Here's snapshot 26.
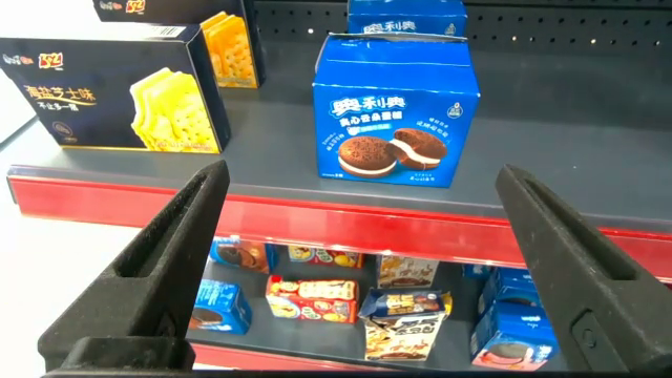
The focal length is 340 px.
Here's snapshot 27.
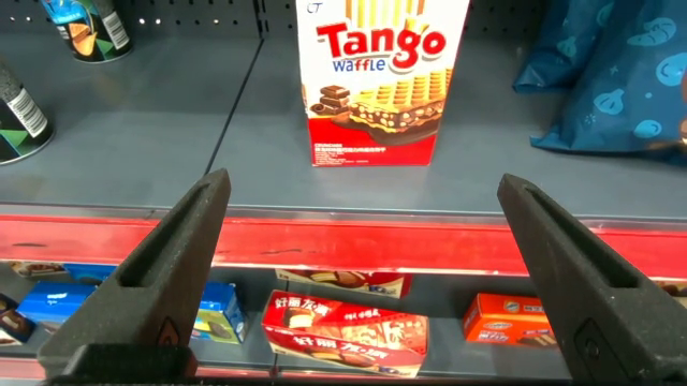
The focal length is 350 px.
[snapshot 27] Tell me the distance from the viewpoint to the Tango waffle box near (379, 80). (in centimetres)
About 23.3cm
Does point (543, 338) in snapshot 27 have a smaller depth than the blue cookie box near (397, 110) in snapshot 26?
No
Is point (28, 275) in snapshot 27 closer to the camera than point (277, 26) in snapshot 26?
No
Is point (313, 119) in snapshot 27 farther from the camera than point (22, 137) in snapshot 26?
No
